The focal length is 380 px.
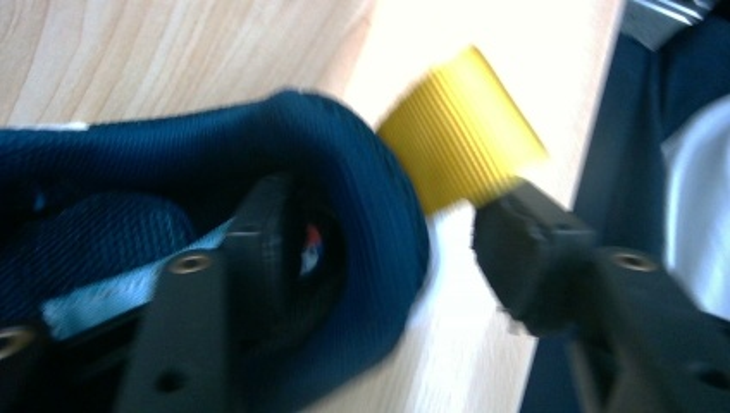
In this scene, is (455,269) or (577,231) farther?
(455,269)

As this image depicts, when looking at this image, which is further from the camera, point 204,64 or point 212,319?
point 204,64

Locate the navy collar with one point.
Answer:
[343, 172]

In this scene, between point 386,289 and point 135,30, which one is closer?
point 386,289

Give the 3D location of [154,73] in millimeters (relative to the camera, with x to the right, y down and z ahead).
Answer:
(-94, -60, 166)

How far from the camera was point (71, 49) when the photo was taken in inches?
6.48

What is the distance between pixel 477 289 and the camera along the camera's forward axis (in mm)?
160

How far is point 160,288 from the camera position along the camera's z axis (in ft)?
0.217

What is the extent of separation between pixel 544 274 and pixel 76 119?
18.7 centimetres

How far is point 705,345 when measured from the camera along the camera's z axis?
0.053 metres

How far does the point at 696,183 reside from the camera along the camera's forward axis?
0.671ft

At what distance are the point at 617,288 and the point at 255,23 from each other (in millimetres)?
177

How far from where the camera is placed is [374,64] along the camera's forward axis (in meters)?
0.176

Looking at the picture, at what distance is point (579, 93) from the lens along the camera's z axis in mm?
183

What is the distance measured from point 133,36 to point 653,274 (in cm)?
20.7

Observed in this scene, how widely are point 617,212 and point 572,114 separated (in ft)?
0.294

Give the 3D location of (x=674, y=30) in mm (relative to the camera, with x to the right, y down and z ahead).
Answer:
(234, -134, 282)

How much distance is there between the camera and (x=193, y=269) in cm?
7.2
